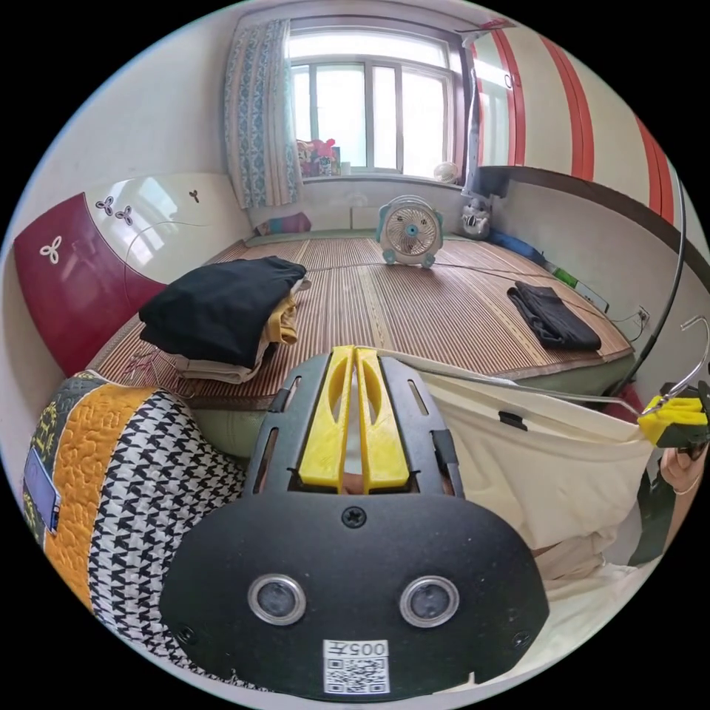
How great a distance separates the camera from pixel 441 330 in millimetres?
612

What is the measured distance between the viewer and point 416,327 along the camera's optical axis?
62.0 centimetres

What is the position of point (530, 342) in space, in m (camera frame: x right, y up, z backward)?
(0.593, 0.061, -0.571)

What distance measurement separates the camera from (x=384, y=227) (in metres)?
0.910

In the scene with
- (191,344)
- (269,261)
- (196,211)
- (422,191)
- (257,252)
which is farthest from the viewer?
(422,191)

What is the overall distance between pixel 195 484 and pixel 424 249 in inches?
48.43

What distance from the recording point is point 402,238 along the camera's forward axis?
3.059 feet

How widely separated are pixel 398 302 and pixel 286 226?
174.6 cm

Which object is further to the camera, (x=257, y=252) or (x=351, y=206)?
(x=351, y=206)

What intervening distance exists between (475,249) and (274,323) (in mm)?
1717

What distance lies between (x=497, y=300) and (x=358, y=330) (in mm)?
641

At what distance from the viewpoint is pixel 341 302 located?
0.722 metres

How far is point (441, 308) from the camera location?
70.2cm

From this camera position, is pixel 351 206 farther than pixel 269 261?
Yes

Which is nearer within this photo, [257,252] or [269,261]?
[269,261]

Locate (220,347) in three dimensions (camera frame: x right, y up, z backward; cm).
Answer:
(-26.0, 2.4, -34.1)

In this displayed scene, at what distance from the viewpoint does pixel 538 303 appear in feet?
2.149

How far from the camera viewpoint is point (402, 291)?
2.592 feet

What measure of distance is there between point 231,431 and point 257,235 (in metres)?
2.131

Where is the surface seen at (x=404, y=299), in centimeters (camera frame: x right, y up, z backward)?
(16.9, 22.4, -74.2)

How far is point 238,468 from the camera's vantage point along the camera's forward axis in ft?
1.435

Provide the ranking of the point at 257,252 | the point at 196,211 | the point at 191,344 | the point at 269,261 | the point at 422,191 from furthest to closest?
the point at 422,191 → the point at 257,252 → the point at 196,211 → the point at 269,261 → the point at 191,344

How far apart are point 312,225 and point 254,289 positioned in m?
1.805
